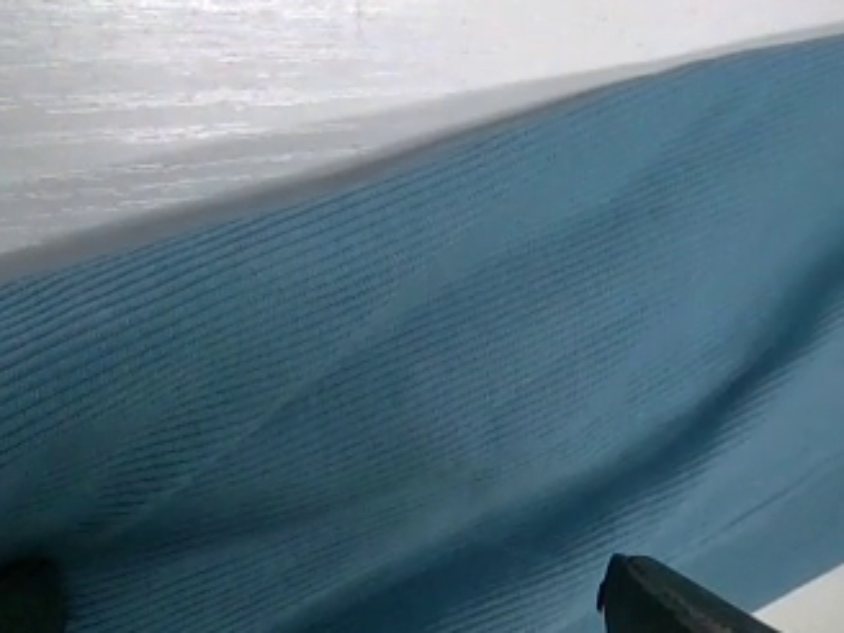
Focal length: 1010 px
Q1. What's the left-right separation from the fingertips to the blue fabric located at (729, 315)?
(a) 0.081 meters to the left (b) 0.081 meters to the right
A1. b

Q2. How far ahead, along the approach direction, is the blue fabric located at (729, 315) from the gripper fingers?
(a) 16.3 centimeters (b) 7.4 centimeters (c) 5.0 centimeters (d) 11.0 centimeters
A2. b

